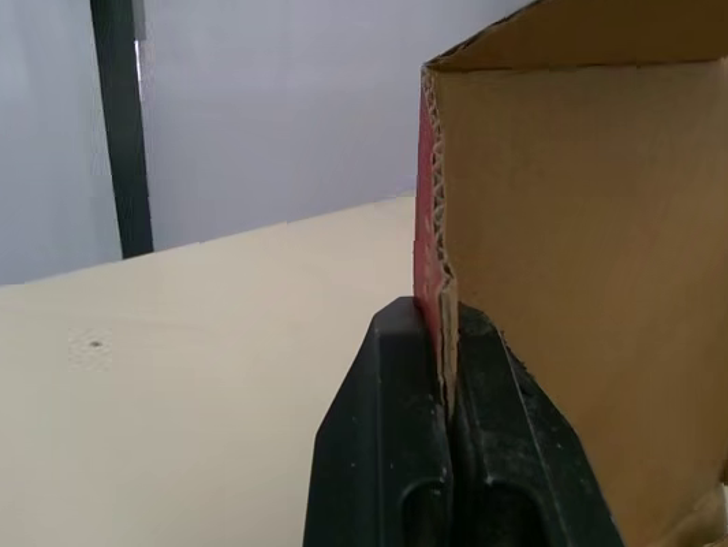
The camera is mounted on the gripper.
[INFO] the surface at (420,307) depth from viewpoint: 0.08 meters
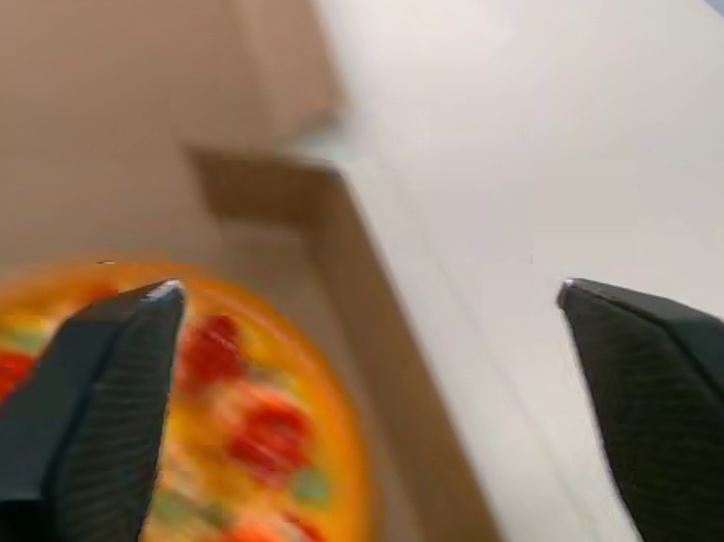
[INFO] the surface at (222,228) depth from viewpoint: 0.28 meters
